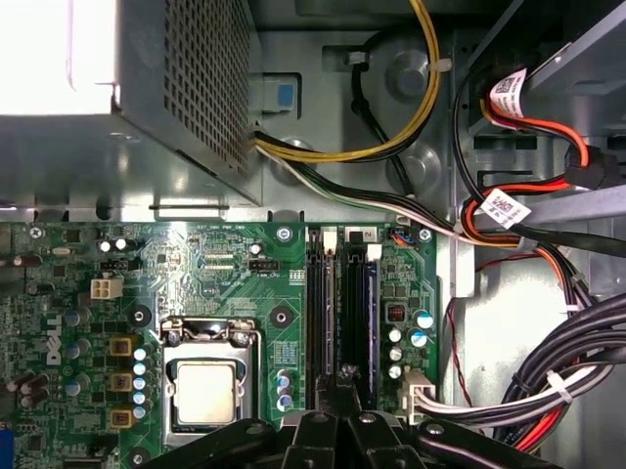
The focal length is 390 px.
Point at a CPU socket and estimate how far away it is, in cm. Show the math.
Position in the image: (211, 356)
Opposite edges: (162, 381), (258, 381)
Size in pixels = 258 - 162 = 96 px
Real size ≈ 4.9 cm
Distance from the camera = focal length * real size / size in pixels = 390 * 4.9 / 96 = 19.9 cm
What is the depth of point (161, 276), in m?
0.203
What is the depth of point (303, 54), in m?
0.215
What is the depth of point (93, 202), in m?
0.188
